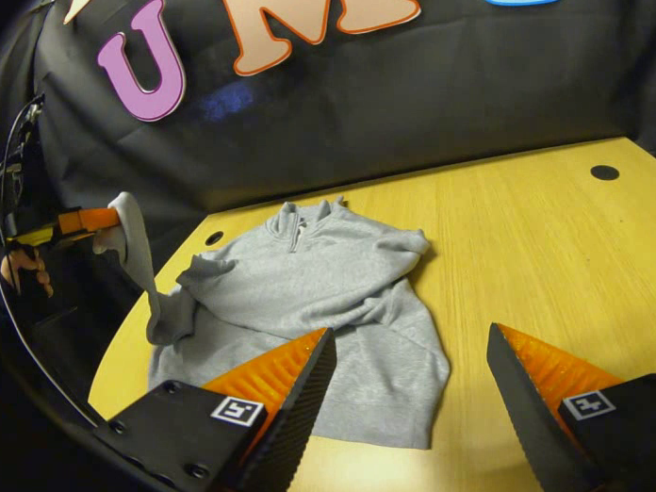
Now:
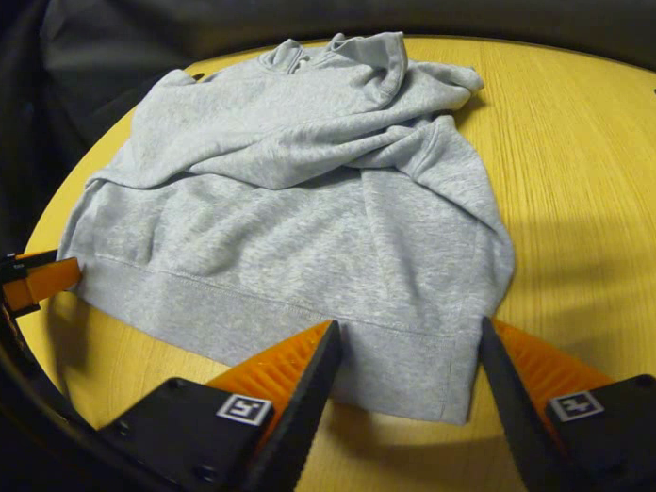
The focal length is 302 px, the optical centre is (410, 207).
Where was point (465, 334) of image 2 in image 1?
[422, 406]
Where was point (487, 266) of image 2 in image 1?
[432, 372]
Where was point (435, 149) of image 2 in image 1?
[395, 310]
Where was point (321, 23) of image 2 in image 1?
[307, 180]
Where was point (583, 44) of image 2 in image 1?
[521, 146]
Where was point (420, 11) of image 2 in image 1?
[379, 162]
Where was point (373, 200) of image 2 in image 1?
[364, 344]
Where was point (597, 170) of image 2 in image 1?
[517, 288]
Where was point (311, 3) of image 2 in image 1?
[294, 165]
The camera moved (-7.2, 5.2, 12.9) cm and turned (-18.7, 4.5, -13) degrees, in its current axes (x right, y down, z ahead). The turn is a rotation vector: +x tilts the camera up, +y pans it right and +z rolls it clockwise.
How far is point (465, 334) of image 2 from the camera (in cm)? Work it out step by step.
In image 1: (422, 406)
Lens distortion: too large to triangulate
Estimated depth ≈ 13.1 cm
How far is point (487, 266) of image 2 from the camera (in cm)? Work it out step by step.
In image 1: (432, 372)
Lens distortion: too large to triangulate
Estimated depth ≈ 15.3 cm
